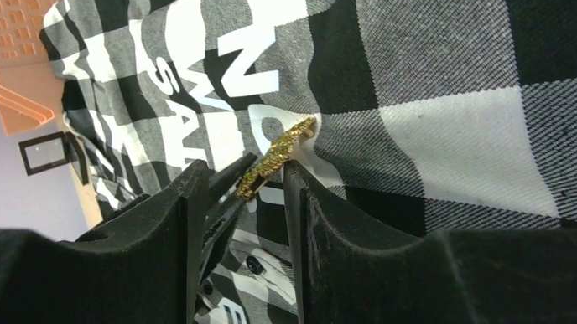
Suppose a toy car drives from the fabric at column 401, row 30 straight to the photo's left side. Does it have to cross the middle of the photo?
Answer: Yes.
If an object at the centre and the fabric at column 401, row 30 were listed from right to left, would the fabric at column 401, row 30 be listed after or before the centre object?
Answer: Before.
